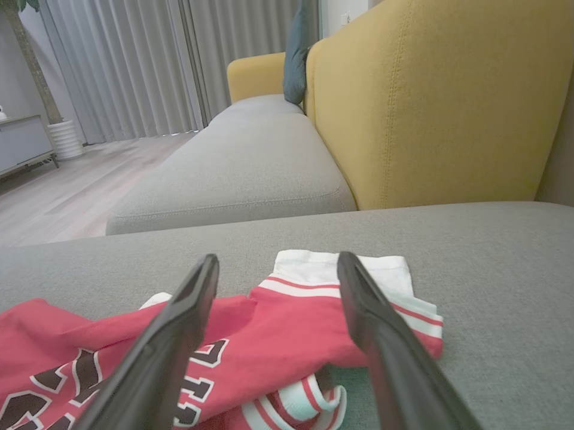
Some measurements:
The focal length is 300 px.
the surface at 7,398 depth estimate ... 18.2 centimeters
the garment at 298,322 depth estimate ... 19.5 centimeters
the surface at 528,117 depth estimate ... 48.5 centimeters
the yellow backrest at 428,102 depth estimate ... 47.8 centimeters
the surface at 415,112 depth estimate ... 48.7 centimeters
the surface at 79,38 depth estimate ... 327.6 centimeters
